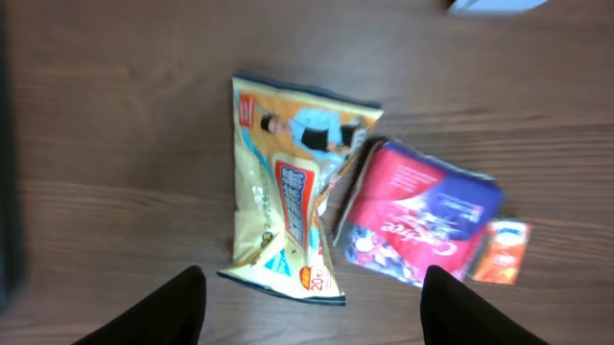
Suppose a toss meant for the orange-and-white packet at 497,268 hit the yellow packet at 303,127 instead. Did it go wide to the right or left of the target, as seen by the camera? left
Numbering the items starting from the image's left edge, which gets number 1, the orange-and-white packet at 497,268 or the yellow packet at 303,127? the yellow packet
